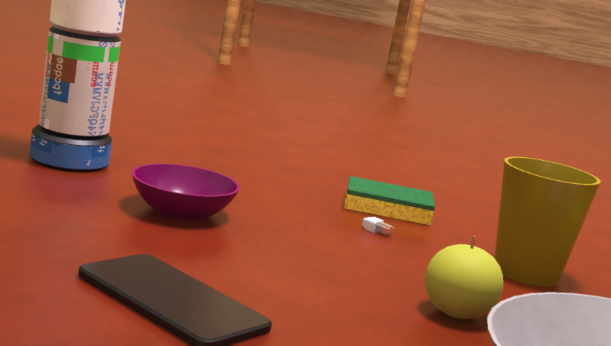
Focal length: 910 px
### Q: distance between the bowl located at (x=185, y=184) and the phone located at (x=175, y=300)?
28.2 cm.

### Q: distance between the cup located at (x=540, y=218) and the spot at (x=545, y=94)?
171.5 cm.

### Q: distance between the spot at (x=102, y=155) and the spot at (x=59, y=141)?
4.9 cm.

